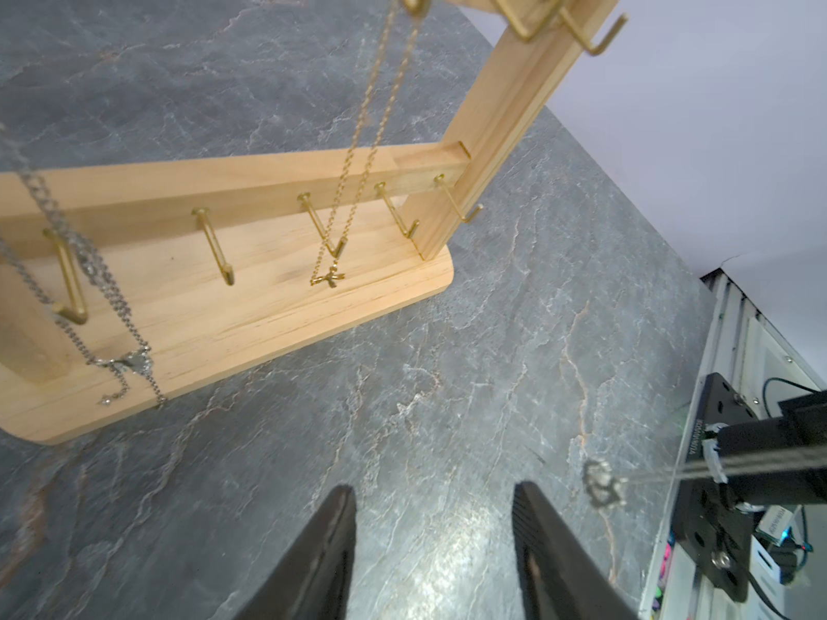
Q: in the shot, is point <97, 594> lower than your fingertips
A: Yes.
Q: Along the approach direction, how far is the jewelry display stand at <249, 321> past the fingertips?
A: The jewelry display stand at <249, 321>: 10.6 centimetres.
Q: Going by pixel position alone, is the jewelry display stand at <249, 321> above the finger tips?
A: Yes.
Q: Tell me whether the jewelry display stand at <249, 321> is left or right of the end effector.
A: The jewelry display stand at <249, 321>? left.
